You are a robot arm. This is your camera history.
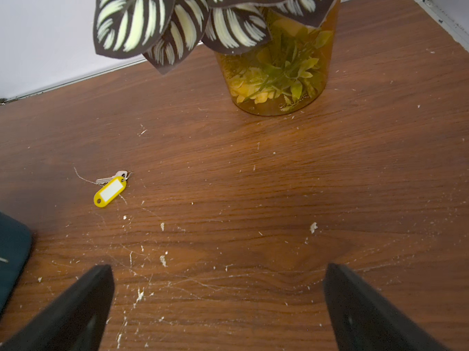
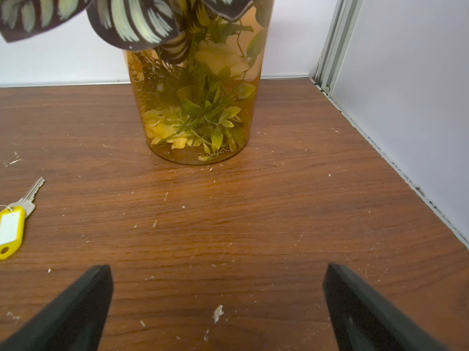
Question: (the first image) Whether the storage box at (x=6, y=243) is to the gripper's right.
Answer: No.

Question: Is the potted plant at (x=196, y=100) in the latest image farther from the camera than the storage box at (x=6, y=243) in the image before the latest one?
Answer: No.

